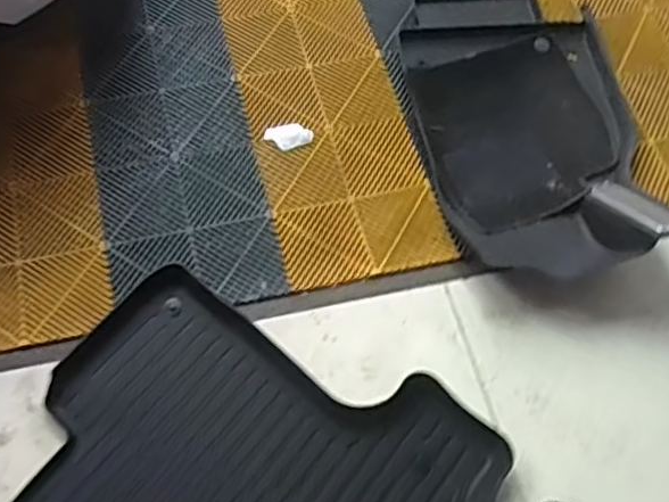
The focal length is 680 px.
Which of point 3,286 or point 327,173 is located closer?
point 3,286

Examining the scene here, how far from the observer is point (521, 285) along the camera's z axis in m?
1.585

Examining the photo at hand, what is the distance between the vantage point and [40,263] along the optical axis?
1.456 m

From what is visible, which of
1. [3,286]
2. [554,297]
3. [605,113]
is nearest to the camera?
[3,286]

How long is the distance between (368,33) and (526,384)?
932 millimetres

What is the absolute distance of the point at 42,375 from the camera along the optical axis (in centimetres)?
134.7

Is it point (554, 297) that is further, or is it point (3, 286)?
point (554, 297)

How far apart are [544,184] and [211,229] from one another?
786 millimetres

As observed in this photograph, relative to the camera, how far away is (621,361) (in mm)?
1584

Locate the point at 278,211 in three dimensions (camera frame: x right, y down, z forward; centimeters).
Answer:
(-13.9, -9.8, 159.7)

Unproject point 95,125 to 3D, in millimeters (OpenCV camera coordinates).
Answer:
(-587, -307, 1570)

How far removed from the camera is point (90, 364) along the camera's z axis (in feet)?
4.512

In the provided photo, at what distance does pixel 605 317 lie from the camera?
5.272ft

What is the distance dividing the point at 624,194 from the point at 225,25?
1041mm

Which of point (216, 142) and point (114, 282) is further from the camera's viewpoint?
point (216, 142)

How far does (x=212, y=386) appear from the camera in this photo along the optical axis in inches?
56.44

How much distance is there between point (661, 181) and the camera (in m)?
1.778

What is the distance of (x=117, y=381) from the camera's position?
1382mm

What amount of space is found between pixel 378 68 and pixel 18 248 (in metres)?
0.996

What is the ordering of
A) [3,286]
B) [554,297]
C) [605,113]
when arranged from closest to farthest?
[3,286] → [554,297] → [605,113]

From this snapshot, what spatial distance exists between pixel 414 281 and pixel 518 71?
2.057ft

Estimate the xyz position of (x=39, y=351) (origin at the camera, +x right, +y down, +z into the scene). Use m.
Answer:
(-0.628, 0.211, 1.390)

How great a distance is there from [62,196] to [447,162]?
0.911 m
